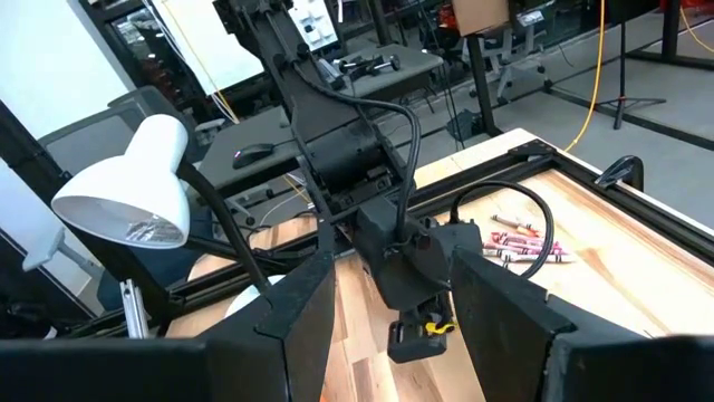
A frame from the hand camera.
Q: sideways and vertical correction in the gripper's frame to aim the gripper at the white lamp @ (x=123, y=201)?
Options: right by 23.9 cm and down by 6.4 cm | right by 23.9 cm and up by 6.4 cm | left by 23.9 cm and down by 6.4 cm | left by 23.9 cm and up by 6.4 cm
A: left by 23.9 cm and down by 6.4 cm
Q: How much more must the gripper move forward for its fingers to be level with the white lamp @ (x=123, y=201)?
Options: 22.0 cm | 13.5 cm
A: 22.0 cm
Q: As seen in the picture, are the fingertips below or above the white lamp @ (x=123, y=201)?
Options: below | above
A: below
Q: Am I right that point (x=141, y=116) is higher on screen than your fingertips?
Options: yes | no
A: yes
